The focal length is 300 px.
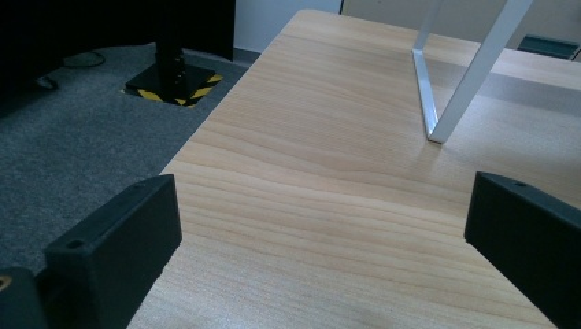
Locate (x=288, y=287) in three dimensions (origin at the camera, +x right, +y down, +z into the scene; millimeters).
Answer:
(-1, 62, 150)

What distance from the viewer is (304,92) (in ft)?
1.021

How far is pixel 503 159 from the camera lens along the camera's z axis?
0.265 m

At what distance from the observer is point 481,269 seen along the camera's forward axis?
17.3 centimetres

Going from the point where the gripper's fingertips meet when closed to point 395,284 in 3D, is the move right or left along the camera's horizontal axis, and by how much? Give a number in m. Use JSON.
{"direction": "right", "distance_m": 0.047}

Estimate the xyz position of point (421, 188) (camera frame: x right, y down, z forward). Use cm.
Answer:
(9.7, 1.8, 22.1)

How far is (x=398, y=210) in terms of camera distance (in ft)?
0.660

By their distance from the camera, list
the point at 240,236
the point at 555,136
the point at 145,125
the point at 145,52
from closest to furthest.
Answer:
the point at 240,236 < the point at 555,136 < the point at 145,125 < the point at 145,52

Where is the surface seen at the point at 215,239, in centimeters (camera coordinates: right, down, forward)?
(-4.1, 4.1, 16.5)

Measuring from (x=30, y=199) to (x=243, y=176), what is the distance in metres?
1.173

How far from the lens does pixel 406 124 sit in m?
0.291

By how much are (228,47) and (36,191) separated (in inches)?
50.47

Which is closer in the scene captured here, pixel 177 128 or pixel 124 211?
pixel 124 211

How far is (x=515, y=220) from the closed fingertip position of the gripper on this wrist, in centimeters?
6.2

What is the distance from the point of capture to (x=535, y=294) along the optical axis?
7.2 cm

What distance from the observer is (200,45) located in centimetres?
189.8

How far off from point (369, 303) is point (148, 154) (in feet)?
4.180

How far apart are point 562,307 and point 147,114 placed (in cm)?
161.1

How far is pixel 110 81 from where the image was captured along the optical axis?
64.78 inches

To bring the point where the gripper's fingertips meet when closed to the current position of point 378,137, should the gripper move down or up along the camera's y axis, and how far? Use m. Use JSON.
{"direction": "up", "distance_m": 0.032}

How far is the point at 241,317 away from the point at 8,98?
73.87 inches

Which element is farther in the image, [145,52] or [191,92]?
[145,52]

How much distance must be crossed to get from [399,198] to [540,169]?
0.155 metres

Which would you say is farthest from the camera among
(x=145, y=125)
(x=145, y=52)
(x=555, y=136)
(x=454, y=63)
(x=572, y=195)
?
(x=145, y=52)

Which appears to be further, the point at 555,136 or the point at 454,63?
the point at 454,63

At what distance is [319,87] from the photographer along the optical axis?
0.326m

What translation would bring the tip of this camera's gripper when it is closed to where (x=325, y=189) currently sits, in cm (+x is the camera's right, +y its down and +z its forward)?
(1.5, 1.0, 9.3)
